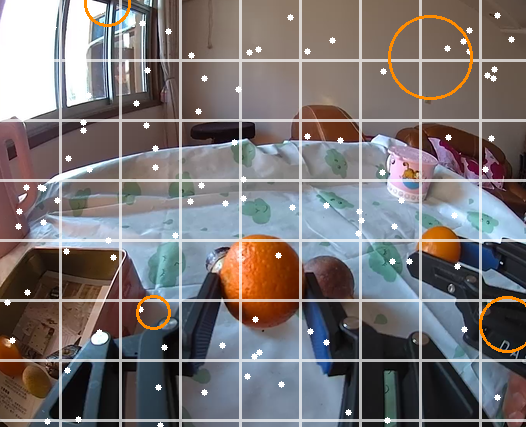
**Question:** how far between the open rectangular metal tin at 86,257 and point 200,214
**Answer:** 16.8 centimeters

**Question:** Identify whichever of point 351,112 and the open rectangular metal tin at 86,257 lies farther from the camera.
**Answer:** Point 351,112

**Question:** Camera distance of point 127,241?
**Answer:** 25.6 centimeters

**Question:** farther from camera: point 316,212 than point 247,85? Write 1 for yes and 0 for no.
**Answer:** 0

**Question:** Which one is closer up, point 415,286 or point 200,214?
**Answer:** Point 415,286

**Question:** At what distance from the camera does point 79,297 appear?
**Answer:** 17.3 centimeters

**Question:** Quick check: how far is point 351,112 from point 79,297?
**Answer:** 263.7 centimeters

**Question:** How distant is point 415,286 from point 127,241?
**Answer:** 33.1 centimeters

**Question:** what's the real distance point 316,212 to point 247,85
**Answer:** 229.8 centimeters

